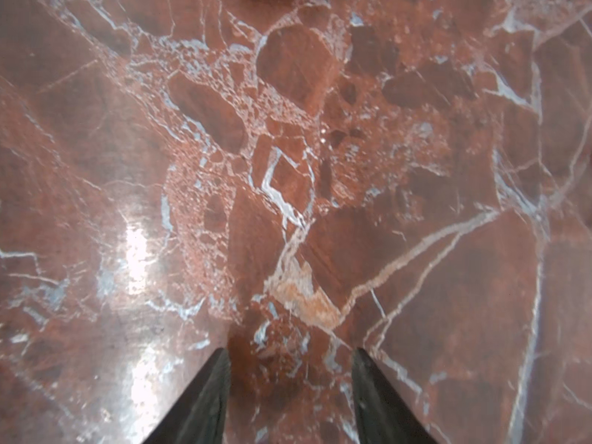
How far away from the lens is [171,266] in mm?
100

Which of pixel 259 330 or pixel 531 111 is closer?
pixel 259 330

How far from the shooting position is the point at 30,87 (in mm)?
96

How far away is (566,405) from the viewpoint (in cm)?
12.1

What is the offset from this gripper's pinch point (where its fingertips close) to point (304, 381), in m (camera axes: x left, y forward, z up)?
(-0.006, 0.010, -0.012)

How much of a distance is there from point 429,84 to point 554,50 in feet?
0.238

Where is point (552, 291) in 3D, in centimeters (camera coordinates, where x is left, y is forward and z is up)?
(-12.4, 12.3, -3.1)

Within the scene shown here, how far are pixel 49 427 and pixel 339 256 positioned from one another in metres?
0.126

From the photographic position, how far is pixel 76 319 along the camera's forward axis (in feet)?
0.310

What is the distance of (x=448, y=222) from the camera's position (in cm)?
11.7

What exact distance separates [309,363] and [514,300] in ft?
0.330

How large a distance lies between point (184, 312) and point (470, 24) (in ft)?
0.600

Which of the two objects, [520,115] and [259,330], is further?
[520,115]

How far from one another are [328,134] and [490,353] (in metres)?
0.120

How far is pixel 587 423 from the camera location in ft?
0.399

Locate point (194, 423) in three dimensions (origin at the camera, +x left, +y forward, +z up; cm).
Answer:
(2.6, 6.4, -4.8)

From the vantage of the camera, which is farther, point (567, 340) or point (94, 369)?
point (567, 340)

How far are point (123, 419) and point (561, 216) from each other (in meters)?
0.213

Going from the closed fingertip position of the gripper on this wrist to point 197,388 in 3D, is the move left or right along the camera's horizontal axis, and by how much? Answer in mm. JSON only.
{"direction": "left", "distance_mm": 26}

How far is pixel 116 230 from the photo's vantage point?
9.8cm

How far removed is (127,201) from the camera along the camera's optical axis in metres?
0.099

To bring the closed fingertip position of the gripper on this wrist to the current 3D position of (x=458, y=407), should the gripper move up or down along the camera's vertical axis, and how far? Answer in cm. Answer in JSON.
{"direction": "down", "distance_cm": 2.7}

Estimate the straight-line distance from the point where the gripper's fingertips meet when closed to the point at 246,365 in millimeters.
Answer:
19

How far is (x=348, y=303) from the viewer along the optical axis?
0.109m

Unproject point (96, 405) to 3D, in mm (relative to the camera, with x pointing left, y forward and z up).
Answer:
(76, 94, -66)
